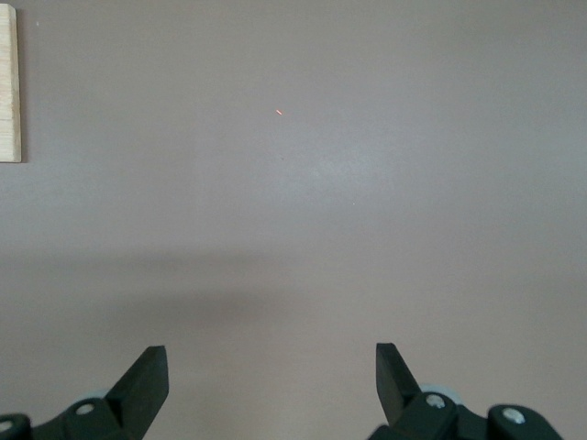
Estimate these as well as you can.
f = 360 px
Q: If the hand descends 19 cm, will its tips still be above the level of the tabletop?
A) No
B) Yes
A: B
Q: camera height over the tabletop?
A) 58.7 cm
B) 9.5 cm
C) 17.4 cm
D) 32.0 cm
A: A
